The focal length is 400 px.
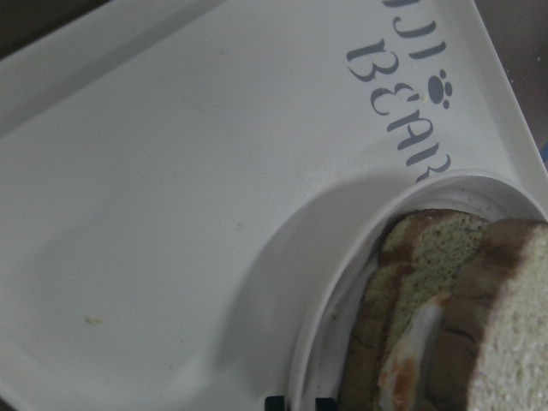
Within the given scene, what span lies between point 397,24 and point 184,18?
0.368 feet

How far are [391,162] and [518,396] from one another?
0.112m

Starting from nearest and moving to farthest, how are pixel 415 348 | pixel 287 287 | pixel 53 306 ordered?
pixel 53 306
pixel 415 348
pixel 287 287

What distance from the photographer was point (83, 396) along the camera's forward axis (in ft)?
0.435

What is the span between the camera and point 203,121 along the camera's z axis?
0.154 metres

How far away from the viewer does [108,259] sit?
0.137 m

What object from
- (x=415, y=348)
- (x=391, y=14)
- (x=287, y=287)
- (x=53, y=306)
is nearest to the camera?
(x=53, y=306)

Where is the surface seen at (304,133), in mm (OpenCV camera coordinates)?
(13, -33, 176)

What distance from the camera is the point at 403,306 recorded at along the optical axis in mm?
163

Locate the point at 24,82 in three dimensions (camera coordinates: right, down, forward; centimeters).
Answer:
(-7.8, -3.9, 12.4)

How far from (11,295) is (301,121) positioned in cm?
12.6

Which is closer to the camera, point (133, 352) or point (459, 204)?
point (133, 352)

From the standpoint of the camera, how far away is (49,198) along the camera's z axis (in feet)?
0.423

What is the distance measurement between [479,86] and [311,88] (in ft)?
0.390

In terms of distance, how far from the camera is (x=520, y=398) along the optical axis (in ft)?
0.473

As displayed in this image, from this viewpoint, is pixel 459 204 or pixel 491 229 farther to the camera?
pixel 459 204

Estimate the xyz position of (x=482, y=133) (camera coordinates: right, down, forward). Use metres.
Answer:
(0.123, -0.044, 0.236)

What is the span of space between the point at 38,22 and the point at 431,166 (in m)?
0.187

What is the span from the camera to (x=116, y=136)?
13.9cm

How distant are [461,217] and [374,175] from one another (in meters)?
0.045

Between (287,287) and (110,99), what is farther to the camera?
(287,287)

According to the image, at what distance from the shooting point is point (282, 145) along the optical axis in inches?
6.73

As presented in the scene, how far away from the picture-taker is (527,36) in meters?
0.258
